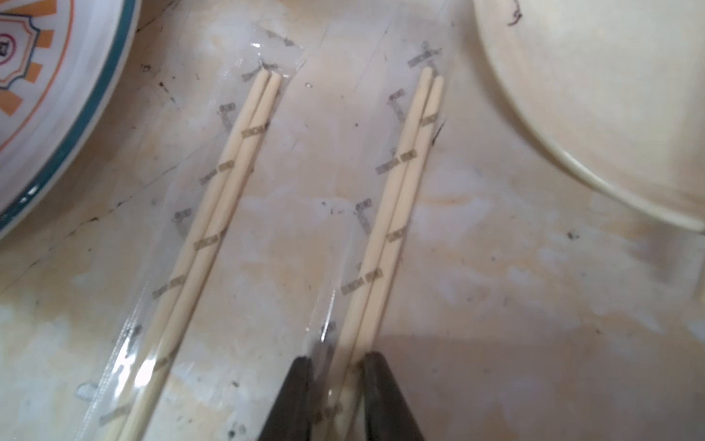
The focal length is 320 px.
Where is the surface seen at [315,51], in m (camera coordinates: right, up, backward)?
(-0.014, 0.060, -0.117)

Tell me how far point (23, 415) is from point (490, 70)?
7.50 inches

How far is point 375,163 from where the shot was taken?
112mm

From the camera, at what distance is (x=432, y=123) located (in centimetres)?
11.5

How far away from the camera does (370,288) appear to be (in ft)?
0.350

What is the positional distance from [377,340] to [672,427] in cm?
9.0

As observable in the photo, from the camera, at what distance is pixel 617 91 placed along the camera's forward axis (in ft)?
0.373

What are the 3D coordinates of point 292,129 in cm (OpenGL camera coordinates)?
(-2.2, 3.1, -11.3)

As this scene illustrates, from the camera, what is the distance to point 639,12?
0.388ft

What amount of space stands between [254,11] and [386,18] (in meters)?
0.052

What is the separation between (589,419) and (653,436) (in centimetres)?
1.8

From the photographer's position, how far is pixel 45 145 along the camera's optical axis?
0.098 m

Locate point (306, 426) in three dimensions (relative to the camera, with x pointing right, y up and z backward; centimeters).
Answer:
(-1.3, -5.3, -9.1)

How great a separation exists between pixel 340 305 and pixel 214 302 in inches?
1.65

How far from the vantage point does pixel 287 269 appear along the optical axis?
0.107 meters

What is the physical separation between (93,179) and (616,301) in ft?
0.597

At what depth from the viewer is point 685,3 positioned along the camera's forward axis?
4.61 inches

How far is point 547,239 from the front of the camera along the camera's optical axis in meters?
0.111
